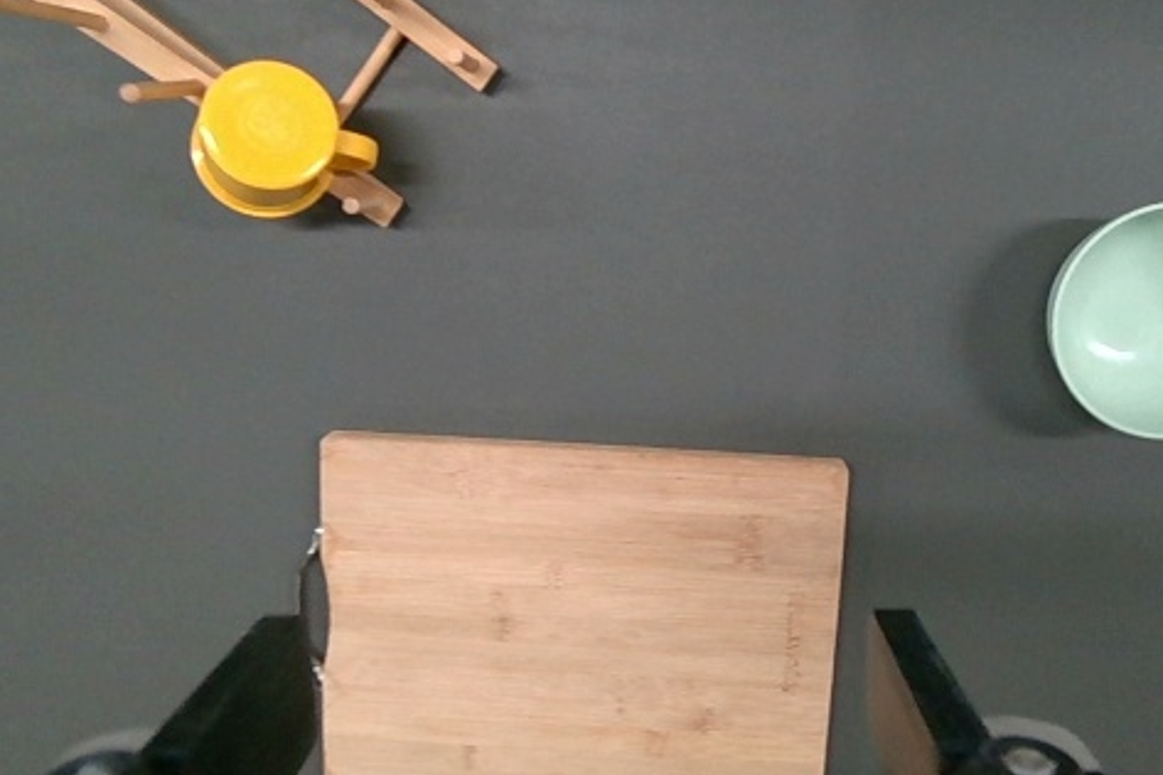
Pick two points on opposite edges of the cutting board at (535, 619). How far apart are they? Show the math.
Physical size: about 32.3 cm
Edge pixels: (330, 608), (834, 637)
Apparent size = sqrt((834 - 330)^2 + (637 - 608)^2) = 505 px
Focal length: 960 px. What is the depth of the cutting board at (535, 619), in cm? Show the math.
Depth = focal length * physical size / apparent size = 960 * 32.3 / 505 = 61.4 cm
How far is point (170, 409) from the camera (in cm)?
60.8
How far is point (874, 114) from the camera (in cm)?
56.9
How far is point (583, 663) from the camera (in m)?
0.613
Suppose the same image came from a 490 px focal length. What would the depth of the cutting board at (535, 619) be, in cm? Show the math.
Depth = focal length * physical size / apparent size = 490 * 32.3 / 505 = 31.3 cm
